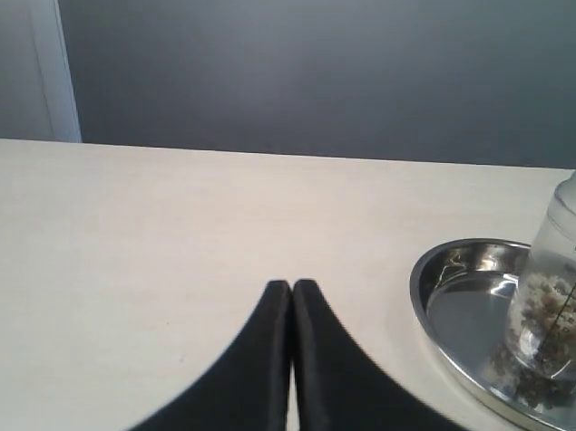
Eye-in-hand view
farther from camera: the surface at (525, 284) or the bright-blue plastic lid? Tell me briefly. I'd need a view that shows the bright-blue plastic lid, and this one doesn't.
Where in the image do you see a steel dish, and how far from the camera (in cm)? (431, 305), 46.2 cm
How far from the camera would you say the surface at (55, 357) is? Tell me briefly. Estimated at 38.0 cm.
